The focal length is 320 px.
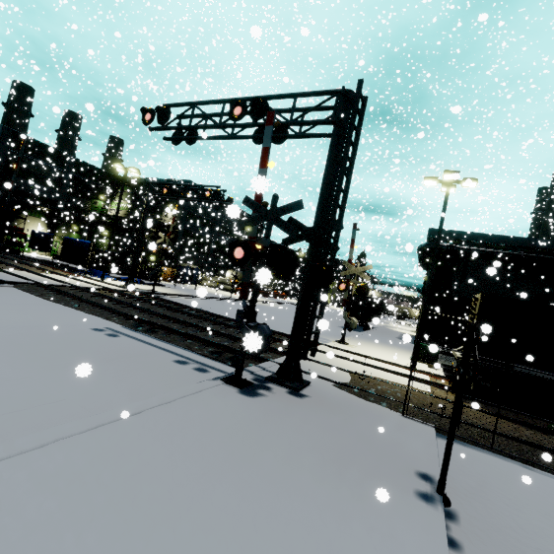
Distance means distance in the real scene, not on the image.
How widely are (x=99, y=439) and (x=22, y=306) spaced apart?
11530 mm

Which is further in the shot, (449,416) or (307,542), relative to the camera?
(449,416)

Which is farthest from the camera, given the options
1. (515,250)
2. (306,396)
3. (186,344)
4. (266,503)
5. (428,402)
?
(515,250)

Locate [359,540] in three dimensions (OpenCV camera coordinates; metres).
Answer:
(0.98, 3.14, 3.80)

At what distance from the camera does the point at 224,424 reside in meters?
5.98

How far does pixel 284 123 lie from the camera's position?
32.4 ft

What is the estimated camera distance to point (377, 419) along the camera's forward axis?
7.93 m

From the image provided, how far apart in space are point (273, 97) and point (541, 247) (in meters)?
26.6

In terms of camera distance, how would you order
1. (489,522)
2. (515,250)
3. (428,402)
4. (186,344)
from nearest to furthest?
1. (489,522)
2. (428,402)
3. (186,344)
4. (515,250)

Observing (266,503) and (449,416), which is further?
(449,416)

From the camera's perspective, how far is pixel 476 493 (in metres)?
5.96

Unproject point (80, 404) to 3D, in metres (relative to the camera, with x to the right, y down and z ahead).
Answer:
(-3.81, 2.47, 6.08)

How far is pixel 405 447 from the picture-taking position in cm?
669

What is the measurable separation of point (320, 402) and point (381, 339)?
64.9 ft

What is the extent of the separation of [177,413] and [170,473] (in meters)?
1.79

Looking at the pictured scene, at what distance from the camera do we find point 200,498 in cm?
392

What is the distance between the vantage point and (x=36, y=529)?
3.04 meters

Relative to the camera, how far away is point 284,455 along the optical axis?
5.32m

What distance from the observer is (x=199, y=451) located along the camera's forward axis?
4917mm

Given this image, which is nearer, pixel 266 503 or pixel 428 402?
pixel 266 503

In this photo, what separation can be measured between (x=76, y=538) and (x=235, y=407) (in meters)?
3.94

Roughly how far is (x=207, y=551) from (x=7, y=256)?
37.0m

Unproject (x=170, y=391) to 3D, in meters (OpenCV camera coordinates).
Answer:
(-2.51, 2.69, 7.38)
